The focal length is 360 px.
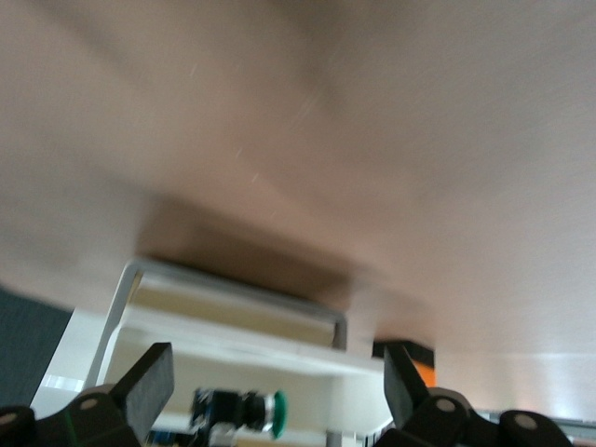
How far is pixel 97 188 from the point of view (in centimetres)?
29.1

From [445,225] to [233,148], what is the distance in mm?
158

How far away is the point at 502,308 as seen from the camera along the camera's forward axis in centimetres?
38.2

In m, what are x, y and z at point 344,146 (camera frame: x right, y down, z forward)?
(0.024, -0.046, 0.205)

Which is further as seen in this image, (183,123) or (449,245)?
(449,245)

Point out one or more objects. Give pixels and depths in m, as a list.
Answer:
- button [247, 412]: 0.314 m

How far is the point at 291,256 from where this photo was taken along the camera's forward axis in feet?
1.15

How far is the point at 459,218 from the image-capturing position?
24.9cm

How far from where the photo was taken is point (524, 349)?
19.73 inches

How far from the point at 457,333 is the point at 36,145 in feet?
1.65

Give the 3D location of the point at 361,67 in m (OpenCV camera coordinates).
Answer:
(0.027, -0.071, 0.159)

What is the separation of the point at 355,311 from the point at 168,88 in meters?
0.36

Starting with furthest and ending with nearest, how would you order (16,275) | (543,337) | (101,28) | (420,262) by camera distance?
(16,275), (543,337), (420,262), (101,28)

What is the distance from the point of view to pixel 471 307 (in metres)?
0.39

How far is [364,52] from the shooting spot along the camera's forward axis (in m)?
0.15

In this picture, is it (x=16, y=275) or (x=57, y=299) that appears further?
(x=57, y=299)

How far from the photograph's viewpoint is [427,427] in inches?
3.71

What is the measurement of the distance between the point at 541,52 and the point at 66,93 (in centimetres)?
23.5
